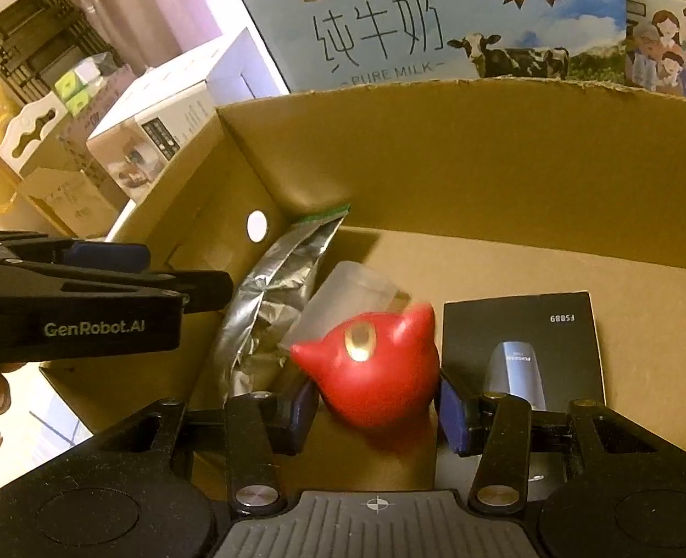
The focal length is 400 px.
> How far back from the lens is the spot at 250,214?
Somewhere near 30.9 cm.
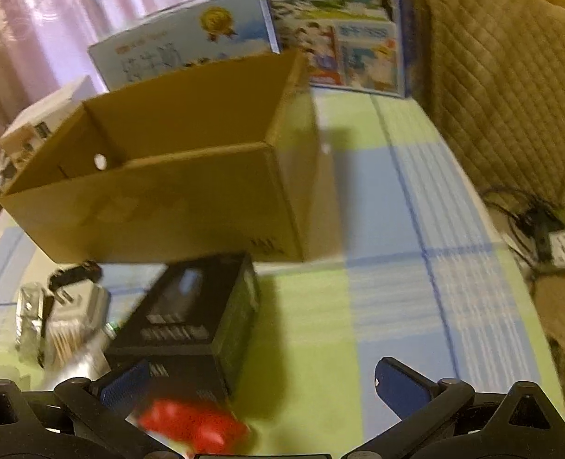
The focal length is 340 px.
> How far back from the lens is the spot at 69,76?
Somewhere near 125.6 cm.
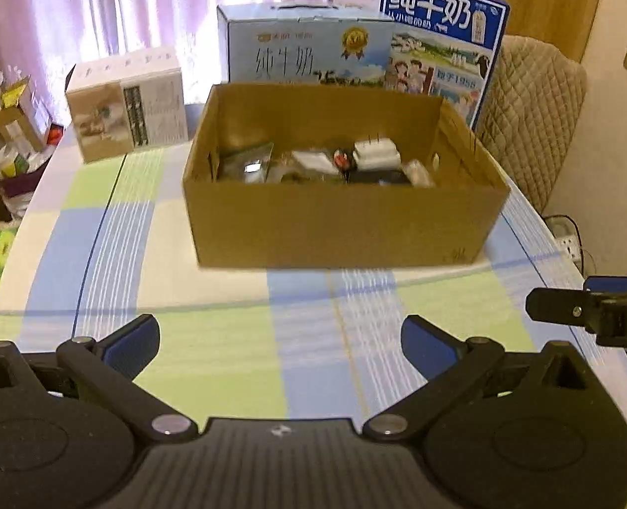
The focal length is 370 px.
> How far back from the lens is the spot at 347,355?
Somewhere near 35.5 cm.
